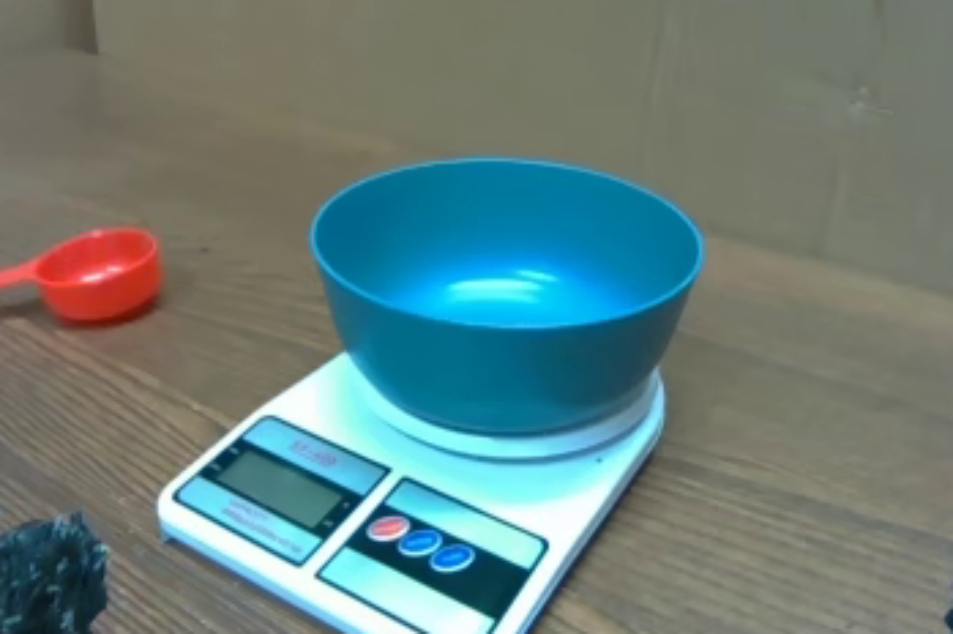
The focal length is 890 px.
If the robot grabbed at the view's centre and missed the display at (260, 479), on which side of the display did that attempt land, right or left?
Right.
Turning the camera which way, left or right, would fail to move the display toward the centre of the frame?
Right.
